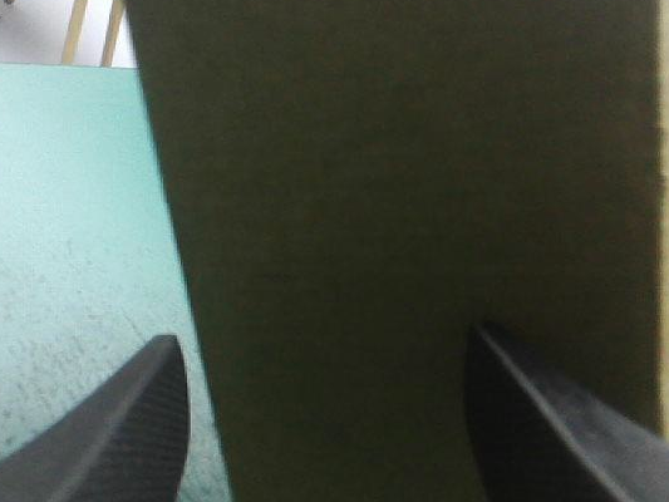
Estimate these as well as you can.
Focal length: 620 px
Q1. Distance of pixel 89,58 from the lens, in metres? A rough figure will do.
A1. 1.84 metres

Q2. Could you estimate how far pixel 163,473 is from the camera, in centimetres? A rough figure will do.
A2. 11 centimetres

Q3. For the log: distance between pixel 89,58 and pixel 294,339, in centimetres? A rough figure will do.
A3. 195 centimetres

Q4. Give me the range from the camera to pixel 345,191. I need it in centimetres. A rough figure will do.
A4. 12 centimetres

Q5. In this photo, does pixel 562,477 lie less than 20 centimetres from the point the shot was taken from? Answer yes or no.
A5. Yes

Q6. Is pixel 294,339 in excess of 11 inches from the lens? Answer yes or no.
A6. No

